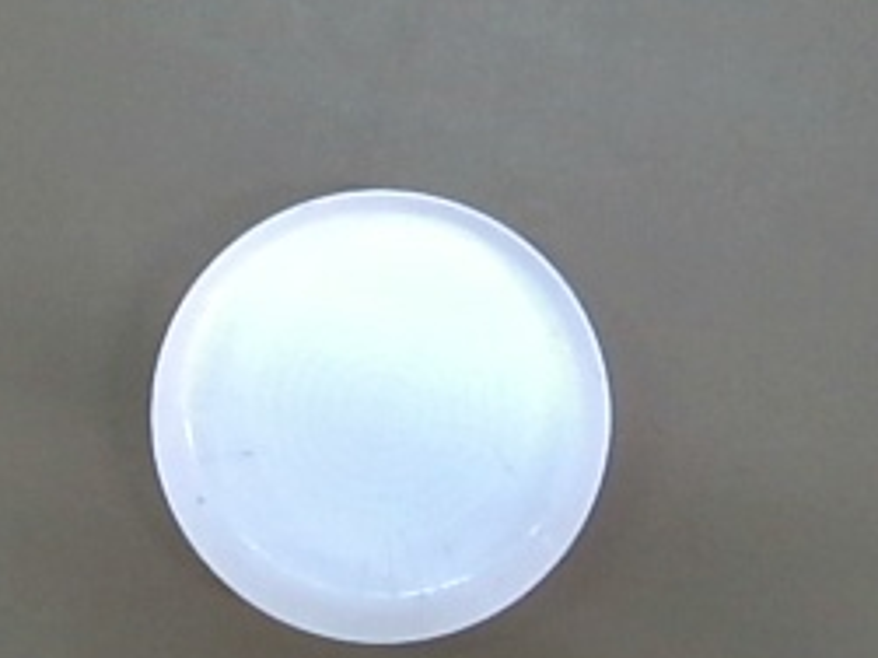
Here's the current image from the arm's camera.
the pale round plate located at (383,393) physical width ... 186 mm.
